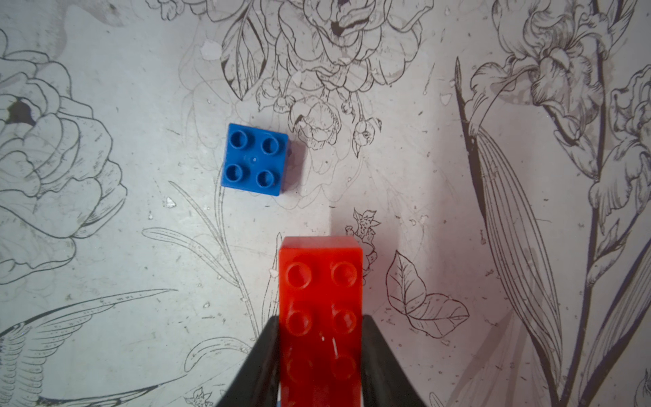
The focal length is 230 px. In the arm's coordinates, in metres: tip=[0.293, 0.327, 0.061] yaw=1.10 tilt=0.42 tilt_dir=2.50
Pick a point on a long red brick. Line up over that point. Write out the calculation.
Long red brick: pixel (320, 303)
Where the gripper would land: (322, 329)
Error right in the picture ≈ -0.001 m
Error up in the picture ≈ 0.016 m
Picture right, in the arm's axes = (cos(yaw), sin(yaw)) = (cos(1.10), sin(1.10)) = (0.454, 0.891)
Picture up, in the arm's axes = (-sin(yaw), cos(yaw)) = (-0.891, 0.454)
Move = error right × picture right + error up × picture up = -0.001 × (0.454, 0.891) + 0.016 × (-0.891, 0.454) = (-0.015, 0.006) m
Goal = tip + move = (0.293, 0.327) + (-0.015, 0.006) = (0.278, 0.333) m
Length of the move = √((-0.015)² + 0.006²) = 0.016 m
Lined up to begin with (within 0.02 m)? 0.016 < 0.02, so yes
